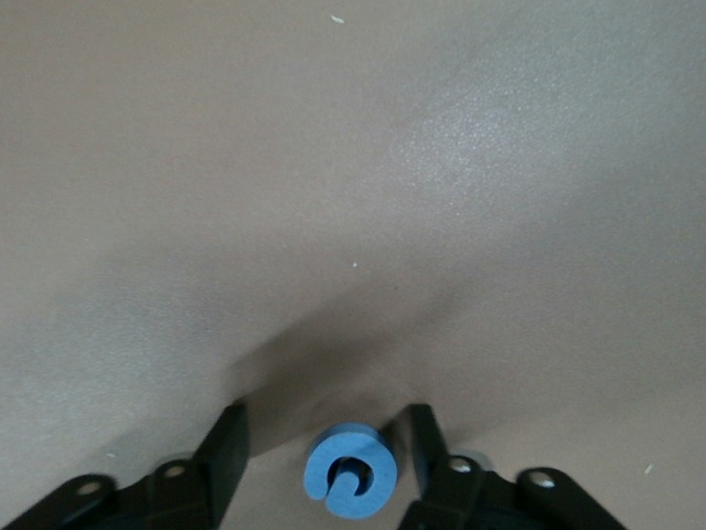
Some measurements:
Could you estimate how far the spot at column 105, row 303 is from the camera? 0.150 m
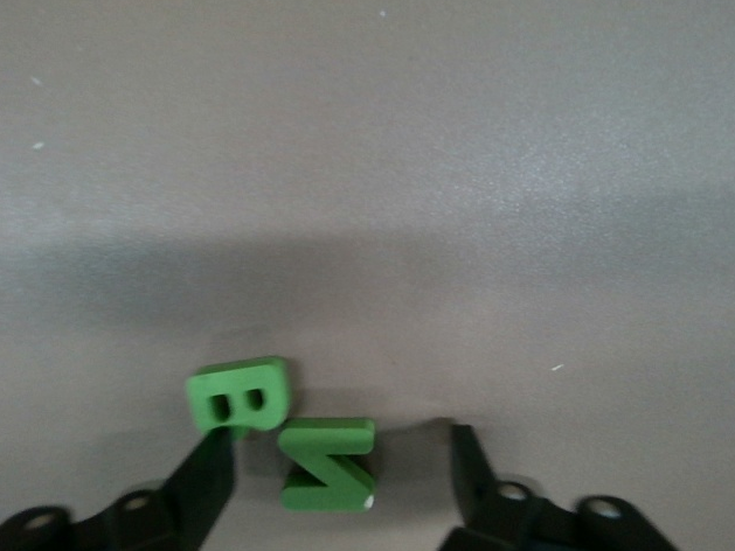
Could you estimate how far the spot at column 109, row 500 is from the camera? 0.160 m
